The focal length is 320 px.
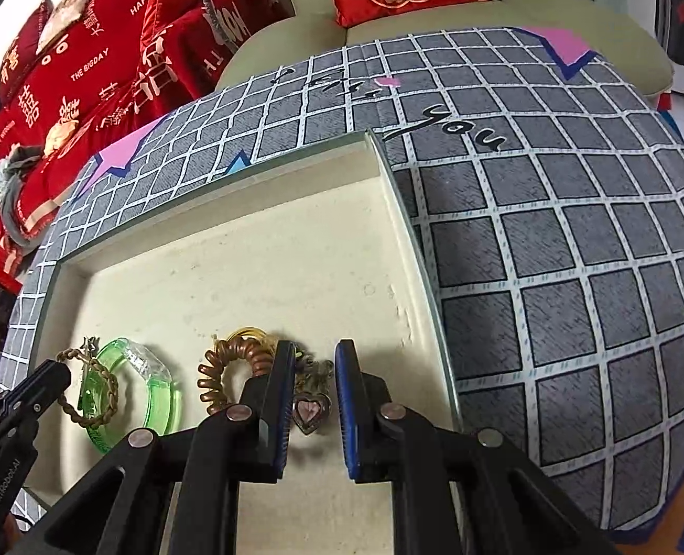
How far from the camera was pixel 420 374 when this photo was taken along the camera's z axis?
0.420ft

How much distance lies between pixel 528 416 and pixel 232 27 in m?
1.072

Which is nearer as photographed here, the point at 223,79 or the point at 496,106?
the point at 496,106

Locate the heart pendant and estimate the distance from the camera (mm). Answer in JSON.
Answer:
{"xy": [309, 411], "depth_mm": 124}

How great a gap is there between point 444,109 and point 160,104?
76.1cm

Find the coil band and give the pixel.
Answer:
(227, 374)

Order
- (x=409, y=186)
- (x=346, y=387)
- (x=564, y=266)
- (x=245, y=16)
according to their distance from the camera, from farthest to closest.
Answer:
(x=245, y=16) → (x=409, y=186) → (x=564, y=266) → (x=346, y=387)

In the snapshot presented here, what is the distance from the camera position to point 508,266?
0.457ft

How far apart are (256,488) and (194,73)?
80.9 centimetres

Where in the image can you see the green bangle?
(153, 385)

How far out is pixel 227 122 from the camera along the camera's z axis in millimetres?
273

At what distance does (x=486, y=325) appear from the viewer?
0.427ft

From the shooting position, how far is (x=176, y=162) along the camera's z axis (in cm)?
26.8

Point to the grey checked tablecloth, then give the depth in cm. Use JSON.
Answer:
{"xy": [557, 254], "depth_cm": 13.4}

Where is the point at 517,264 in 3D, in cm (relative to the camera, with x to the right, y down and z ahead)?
(8.4, -0.6, 13.8)

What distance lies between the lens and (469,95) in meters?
0.204

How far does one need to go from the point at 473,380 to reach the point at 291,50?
24.11 inches

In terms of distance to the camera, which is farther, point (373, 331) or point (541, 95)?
point (541, 95)

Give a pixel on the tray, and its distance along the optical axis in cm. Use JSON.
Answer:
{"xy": [242, 248], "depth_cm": 18.6}

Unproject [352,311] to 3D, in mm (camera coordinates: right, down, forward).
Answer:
(5, 16, 150)

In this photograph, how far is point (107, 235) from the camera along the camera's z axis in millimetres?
197

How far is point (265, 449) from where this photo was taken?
0.065 m
